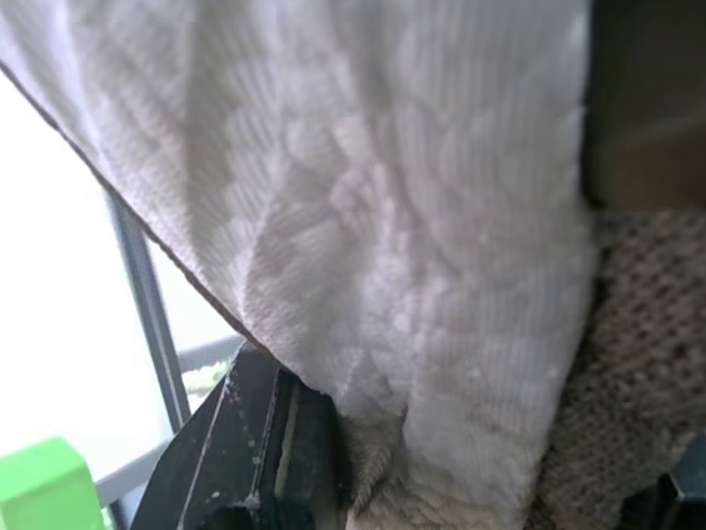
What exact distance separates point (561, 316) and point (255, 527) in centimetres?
3.6

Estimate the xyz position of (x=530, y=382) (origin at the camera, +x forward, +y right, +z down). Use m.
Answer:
(0.055, 0.017, 0.011)

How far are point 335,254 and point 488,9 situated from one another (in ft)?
0.09

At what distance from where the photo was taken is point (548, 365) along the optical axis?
0.176 feet

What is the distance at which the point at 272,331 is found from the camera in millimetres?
62

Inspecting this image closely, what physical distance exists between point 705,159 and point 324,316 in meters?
0.04

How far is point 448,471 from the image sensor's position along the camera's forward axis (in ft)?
0.21

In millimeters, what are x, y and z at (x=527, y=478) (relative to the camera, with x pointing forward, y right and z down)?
(60, 18, 23)

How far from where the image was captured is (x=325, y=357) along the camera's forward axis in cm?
6.3

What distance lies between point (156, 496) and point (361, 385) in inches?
0.97

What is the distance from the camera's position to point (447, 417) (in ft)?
0.20

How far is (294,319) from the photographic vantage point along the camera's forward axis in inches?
2.40

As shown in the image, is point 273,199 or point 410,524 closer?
point 273,199

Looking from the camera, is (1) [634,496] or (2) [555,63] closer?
(2) [555,63]

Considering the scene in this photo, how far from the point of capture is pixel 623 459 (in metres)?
0.06

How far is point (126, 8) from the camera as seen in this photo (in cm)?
4.6

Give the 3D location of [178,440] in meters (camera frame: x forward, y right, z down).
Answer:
(0.068, -0.020, 0.020)

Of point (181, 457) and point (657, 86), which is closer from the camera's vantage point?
point (657, 86)

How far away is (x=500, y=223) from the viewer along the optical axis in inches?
1.91

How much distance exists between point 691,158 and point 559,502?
3.8cm
